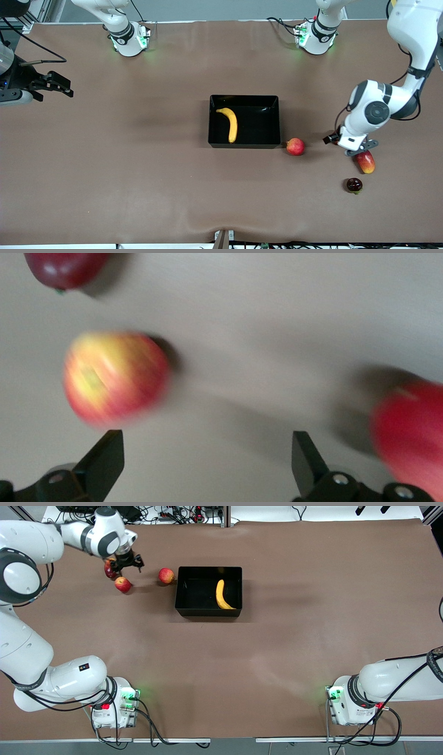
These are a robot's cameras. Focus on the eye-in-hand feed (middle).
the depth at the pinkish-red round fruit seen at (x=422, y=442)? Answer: 7.0 inches
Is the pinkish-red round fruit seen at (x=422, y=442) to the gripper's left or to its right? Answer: right
